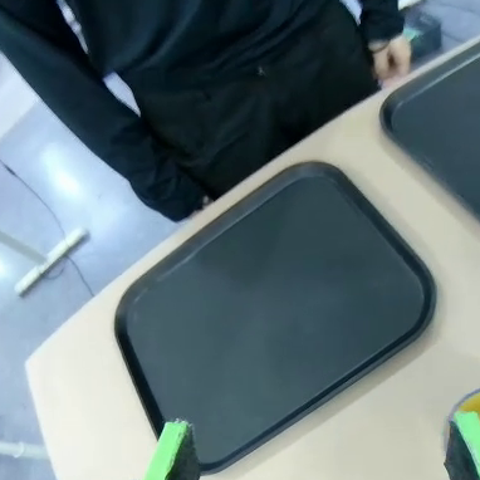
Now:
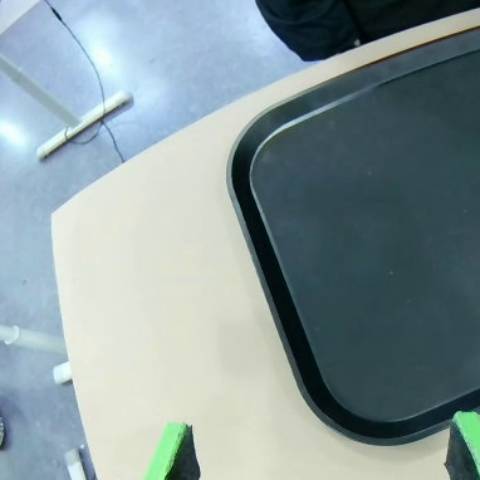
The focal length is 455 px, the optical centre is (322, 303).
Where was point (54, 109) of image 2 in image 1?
[23, 251]
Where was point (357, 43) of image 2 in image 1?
[206, 200]
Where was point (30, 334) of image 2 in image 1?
[35, 448]
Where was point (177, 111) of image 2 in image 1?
[128, 239]
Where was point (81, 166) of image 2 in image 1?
[55, 298]
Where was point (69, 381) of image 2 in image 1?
out of view
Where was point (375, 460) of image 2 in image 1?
out of view
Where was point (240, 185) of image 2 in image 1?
[124, 335]
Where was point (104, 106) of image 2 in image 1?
[66, 242]
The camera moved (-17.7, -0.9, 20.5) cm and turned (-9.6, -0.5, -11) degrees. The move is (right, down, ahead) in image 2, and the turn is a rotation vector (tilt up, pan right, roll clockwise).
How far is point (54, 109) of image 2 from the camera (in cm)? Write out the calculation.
In image 1: (23, 251)
Lens distortion: too large to triangulate
Estimated depth ≈ 147.3 cm
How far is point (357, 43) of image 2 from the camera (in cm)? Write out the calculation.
In image 1: (206, 200)
Lens distortion: too large to triangulate
Estimated depth ≈ 47.1 cm
